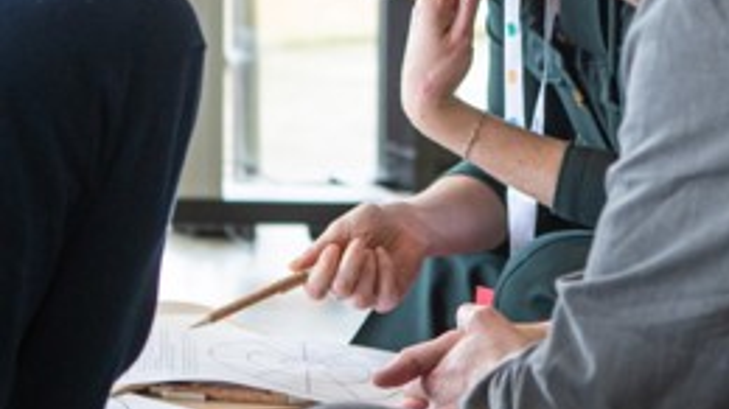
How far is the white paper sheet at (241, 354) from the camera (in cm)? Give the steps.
Edge pixels: (120, 379), (398, 396)
Physical size ≈ 26.0 cm
Size in the image = √((398 - 120)² + (396 - 379)²) = 279 px
Focal length ≈ 3900 px
Depth = focal length · physical size / size in the image = 3900 · 26.0 / 279 = 363.4 cm
